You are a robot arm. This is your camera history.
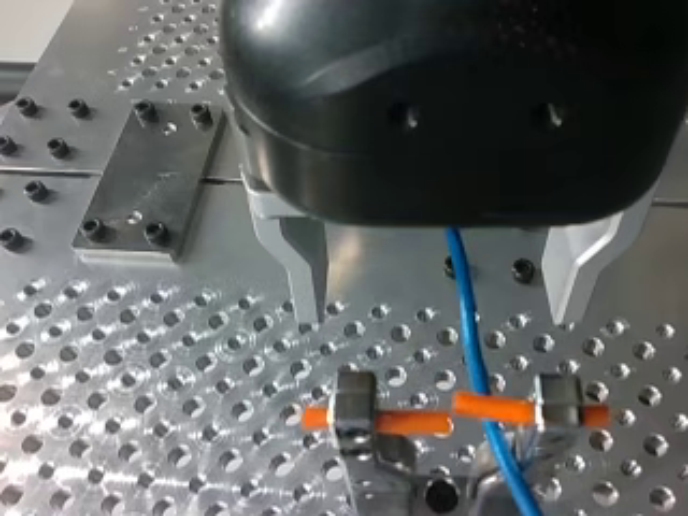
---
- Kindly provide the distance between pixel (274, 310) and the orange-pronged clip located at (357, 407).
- 21.1 cm
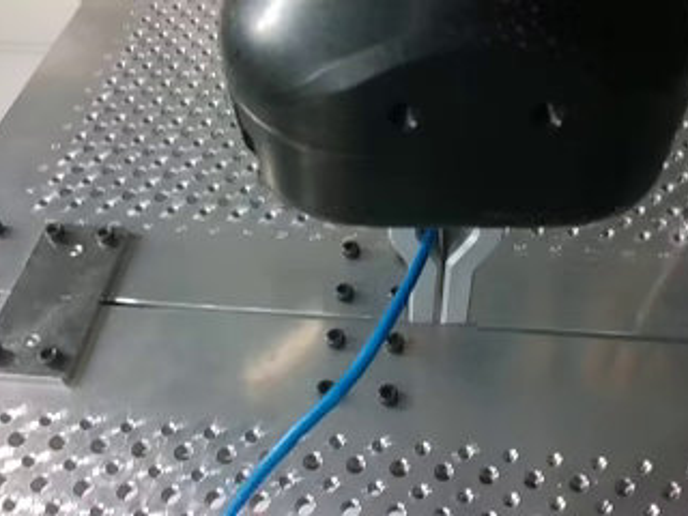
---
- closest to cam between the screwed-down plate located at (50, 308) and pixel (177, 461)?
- Pixel (177, 461)
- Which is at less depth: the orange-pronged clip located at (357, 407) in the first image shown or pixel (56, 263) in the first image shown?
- The orange-pronged clip located at (357, 407) in the first image shown
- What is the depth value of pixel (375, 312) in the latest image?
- 34.8 cm
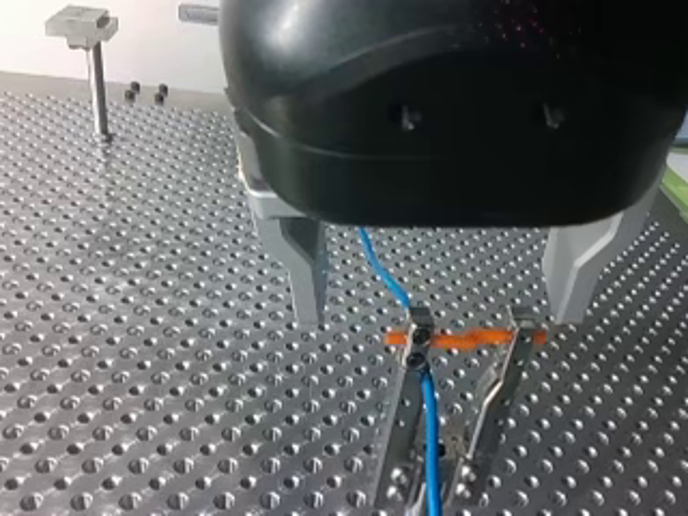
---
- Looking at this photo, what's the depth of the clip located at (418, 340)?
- 14.8 cm
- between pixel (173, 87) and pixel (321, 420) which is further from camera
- Pixel (173, 87)
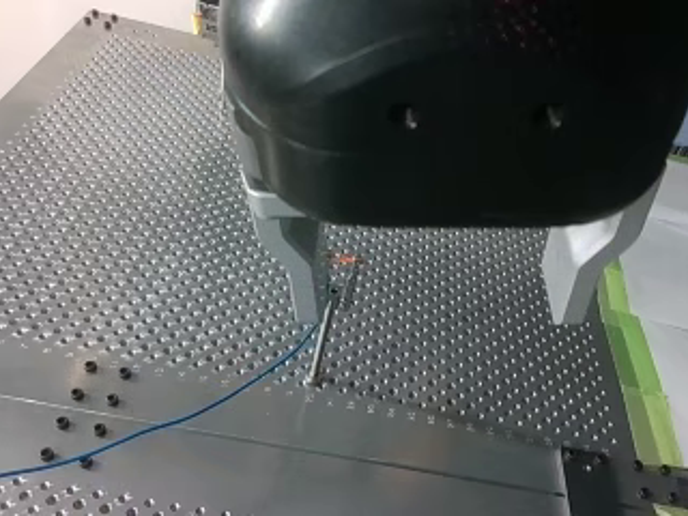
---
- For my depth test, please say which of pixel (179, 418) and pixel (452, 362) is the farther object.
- Pixel (452, 362)
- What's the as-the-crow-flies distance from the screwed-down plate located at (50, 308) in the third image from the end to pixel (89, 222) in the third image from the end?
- 6.6 cm
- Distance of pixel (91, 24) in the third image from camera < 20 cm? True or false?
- False
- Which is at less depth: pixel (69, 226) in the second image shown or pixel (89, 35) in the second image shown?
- Pixel (69, 226) in the second image shown
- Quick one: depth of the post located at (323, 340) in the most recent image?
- 61.1 cm
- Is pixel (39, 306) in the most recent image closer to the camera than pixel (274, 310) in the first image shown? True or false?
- False
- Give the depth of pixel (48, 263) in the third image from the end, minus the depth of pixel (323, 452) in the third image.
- 5.4 cm
